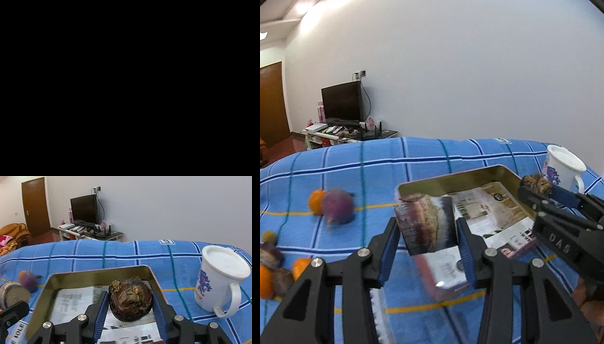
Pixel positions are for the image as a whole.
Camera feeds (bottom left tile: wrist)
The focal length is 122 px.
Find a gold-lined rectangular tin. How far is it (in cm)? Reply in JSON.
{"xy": [96, 277], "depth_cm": 23.1}
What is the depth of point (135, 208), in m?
1.283
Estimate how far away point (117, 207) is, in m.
1.445
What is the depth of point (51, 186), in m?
2.609
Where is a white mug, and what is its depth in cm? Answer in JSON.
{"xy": [219, 281], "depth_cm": 14.1}
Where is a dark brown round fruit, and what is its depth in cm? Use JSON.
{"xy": [130, 302], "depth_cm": 10.1}
